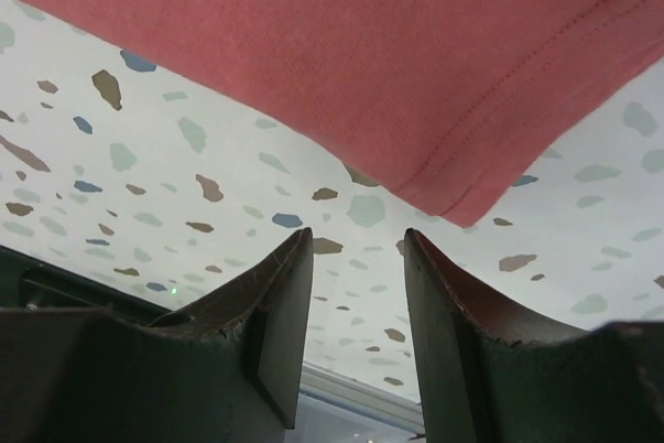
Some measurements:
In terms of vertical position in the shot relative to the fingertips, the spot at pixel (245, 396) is further down.
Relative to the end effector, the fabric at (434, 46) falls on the right.
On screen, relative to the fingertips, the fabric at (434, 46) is higher.
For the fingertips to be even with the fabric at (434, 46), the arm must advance 41 millimeters.
